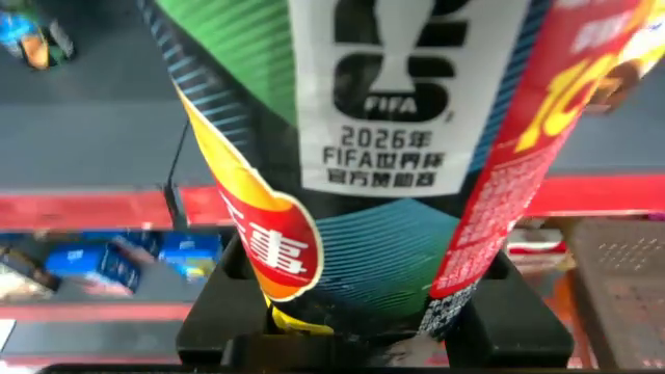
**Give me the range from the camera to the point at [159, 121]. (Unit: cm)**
Approx. 35.0 cm.

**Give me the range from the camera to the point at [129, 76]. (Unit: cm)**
Approx. 40.0 cm.

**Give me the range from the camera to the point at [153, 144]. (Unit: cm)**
Approx. 33.2 cm.

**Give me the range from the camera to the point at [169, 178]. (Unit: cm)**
Approx. 30.9 cm.

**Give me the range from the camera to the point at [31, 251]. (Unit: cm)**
Approx. 63.8 cm.

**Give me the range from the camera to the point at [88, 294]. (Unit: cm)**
Approx. 66.6 cm.

